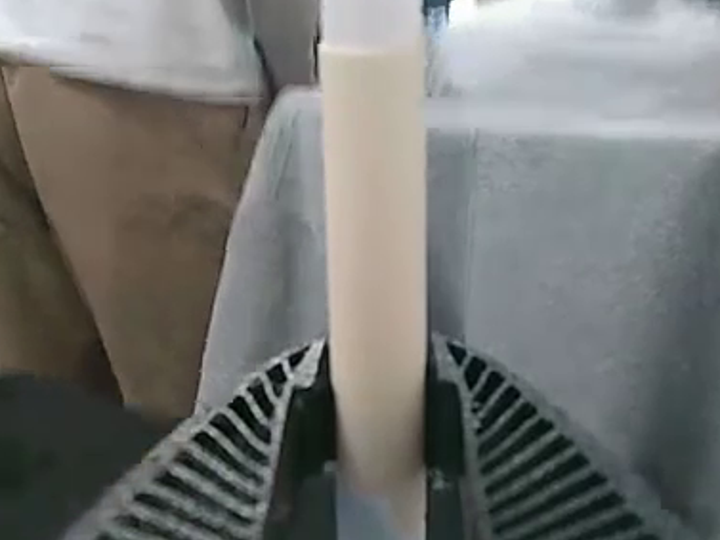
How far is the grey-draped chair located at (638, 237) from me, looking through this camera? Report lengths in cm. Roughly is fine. The grey-draped chair located at (638, 237) sits about 58 cm away.
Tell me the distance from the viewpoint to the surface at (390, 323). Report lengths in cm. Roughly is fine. About 11 cm from the camera.
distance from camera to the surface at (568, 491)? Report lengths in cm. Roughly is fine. 9 cm from the camera.
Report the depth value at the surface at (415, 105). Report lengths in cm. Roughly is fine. Close to 10 cm.
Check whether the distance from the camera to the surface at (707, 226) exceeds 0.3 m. yes
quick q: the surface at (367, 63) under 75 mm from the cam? no
